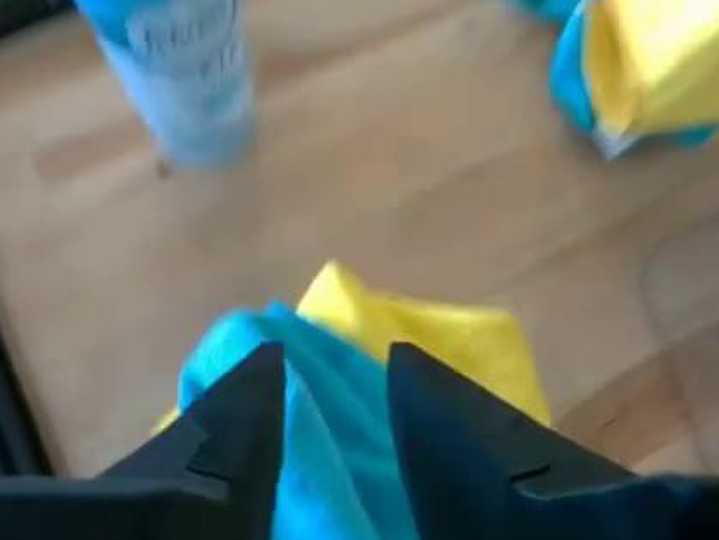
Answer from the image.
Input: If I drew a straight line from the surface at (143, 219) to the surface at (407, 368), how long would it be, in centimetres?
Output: 23.8 centimeters.
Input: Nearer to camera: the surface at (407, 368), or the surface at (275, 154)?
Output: The surface at (407, 368).
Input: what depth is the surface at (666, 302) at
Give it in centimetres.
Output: 32.2 centimeters.
